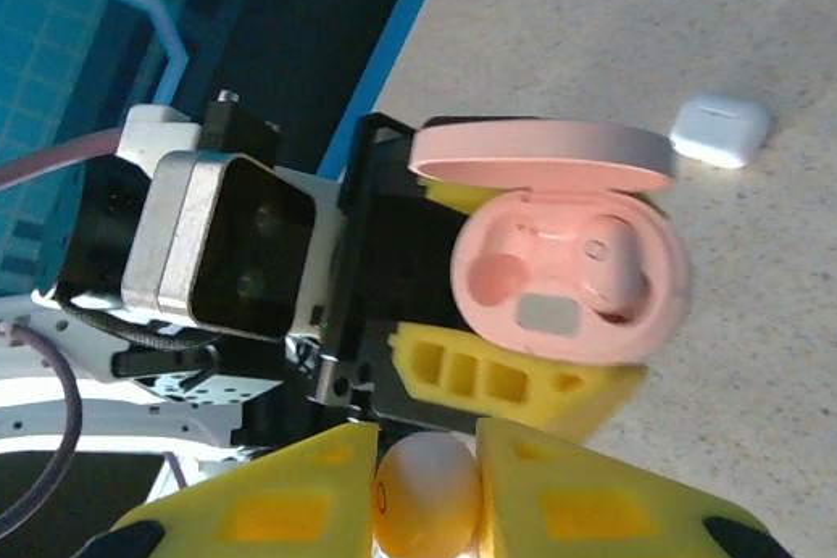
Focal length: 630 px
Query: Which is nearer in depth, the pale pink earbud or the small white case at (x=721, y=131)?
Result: the pale pink earbud
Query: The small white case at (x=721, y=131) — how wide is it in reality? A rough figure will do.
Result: 6 cm
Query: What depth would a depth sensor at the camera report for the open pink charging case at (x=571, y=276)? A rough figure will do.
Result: 15 cm
